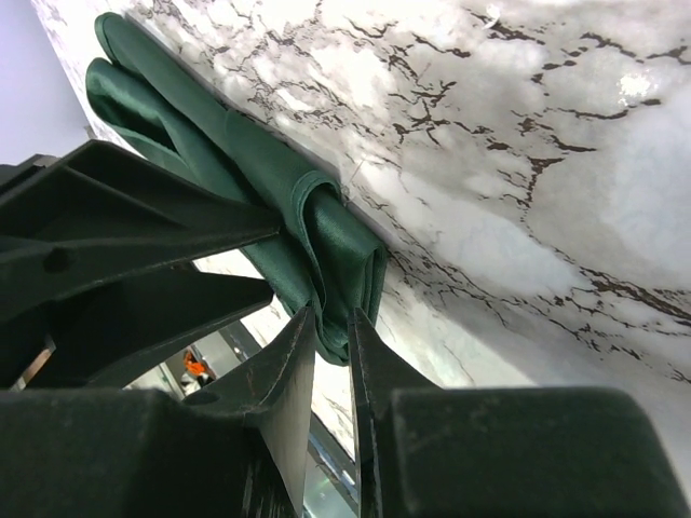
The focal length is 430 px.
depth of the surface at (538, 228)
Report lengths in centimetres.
Approx. 10 centimetres

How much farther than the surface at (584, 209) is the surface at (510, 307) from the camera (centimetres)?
Approx. 3 centimetres

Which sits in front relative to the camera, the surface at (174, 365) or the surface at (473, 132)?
The surface at (473, 132)

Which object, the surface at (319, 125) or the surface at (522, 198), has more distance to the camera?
The surface at (319, 125)

